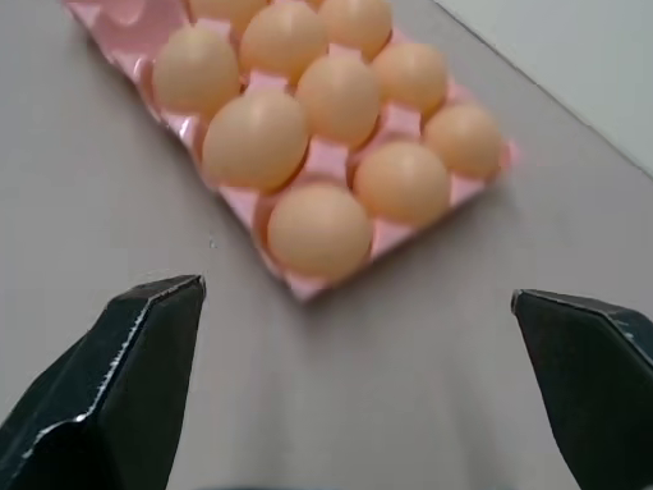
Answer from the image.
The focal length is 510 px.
**I'm checking: pixel (188, 193) further than 11 centimeters from the camera? Yes or no?**
yes

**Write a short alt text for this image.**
Eggs in a tray below a robot gripper

**Quick one: pixel (114, 60) or pixel (562, 389), which is farther out from the camera?**
Pixel (114, 60) lies farther out.

**Along the viewing direction, how far away is the carton at (308, 168)? (in centimetres) Roughly is fine.**
Maybe 21 centimeters.

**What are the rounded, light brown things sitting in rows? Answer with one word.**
Eggs

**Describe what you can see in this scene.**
A pink tray holding light brown eggs sits on a plain grey surface, running out of the top of the view. Two dark gripper fingers reach in from the lower left and lower right, and they aren't holding anything. A paler area fills the top right corner.

